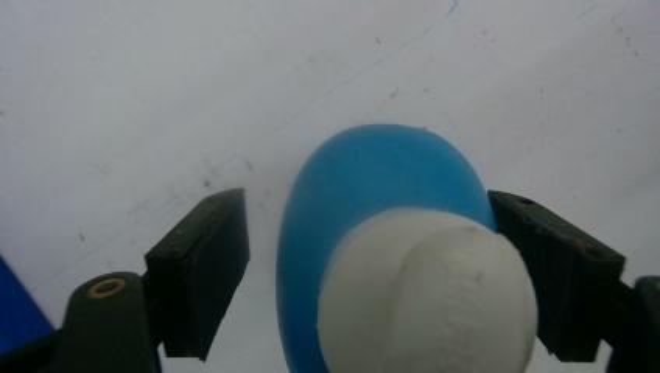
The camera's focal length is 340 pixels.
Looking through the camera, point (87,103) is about 9.1 inches away.
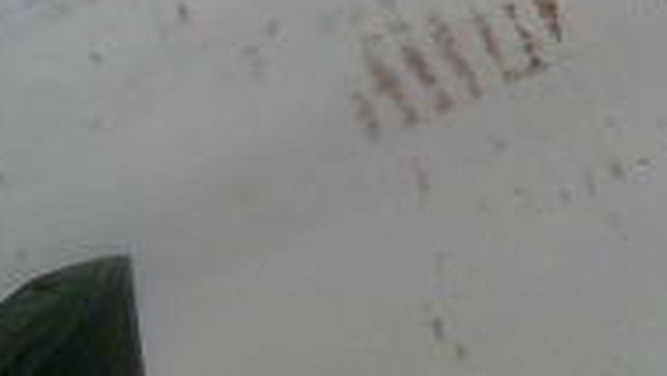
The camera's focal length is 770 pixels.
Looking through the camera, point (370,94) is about 9.3 inches away.
